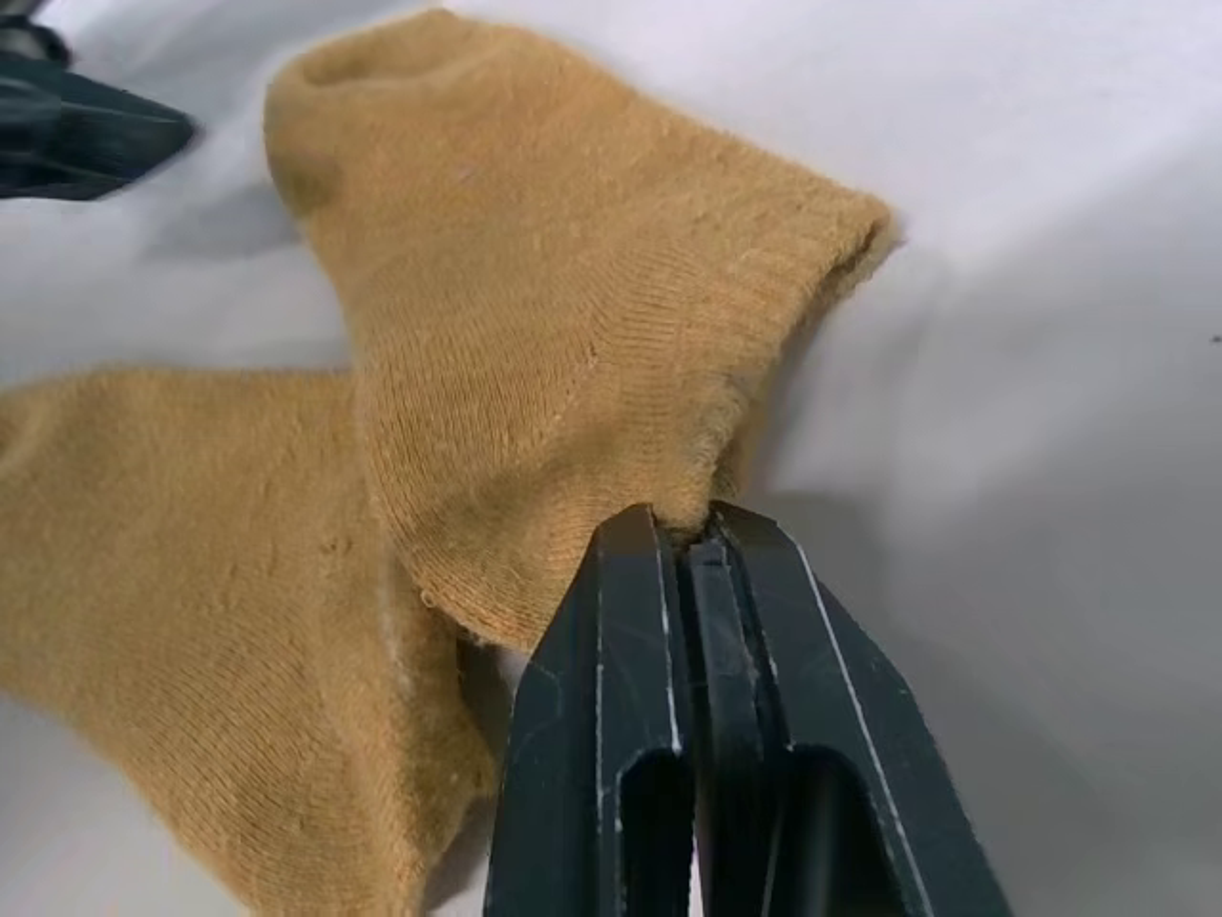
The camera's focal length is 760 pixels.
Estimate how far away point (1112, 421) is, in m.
0.098
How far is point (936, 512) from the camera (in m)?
0.100
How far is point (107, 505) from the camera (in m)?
0.145
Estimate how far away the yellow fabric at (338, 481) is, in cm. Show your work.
Physical size ≈ 14.5 cm
Opposite edges: (121, 767), (634, 94)
Apparent size = √((634 - 121)² + (767 - 94)²) = 846 px
Distance from the camera = focal length × physical size / apparent size = 760 × 14.5 / 846 = 13.0 cm
